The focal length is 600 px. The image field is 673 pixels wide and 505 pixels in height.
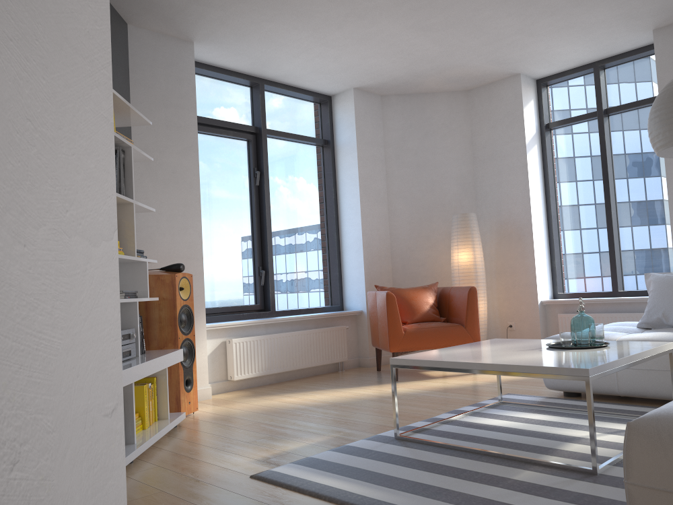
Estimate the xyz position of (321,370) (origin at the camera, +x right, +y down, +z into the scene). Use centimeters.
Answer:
(-15, 118, 597)

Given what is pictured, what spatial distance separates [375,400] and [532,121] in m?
3.66

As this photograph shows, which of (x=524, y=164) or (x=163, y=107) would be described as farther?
(x=524, y=164)

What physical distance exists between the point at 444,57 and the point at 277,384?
347cm

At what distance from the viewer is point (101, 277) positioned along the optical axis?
0.37m

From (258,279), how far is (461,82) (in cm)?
305

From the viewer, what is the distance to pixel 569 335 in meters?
3.19

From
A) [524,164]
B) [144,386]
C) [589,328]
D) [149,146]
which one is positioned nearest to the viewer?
[589,328]

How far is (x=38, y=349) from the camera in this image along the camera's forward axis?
29cm

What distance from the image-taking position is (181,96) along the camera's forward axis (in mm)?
4964

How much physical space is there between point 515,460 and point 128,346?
2175 mm

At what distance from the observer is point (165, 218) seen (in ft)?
15.6

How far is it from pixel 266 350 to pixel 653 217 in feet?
12.9

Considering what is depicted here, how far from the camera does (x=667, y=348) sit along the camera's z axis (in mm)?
3161

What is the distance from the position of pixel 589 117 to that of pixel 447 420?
160 inches

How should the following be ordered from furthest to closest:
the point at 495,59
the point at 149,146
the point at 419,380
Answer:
the point at 495,59 → the point at 419,380 → the point at 149,146

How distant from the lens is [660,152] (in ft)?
10.4

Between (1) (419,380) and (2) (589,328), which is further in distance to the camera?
(1) (419,380)

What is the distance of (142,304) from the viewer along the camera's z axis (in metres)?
4.18

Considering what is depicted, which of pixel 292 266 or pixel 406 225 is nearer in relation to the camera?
pixel 292 266

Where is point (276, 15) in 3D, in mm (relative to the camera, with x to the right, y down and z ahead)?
(-472, -1855, 4683)

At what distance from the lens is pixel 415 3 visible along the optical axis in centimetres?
460

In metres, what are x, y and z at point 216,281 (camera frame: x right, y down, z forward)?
(-1.12, 0.27, 5.59)
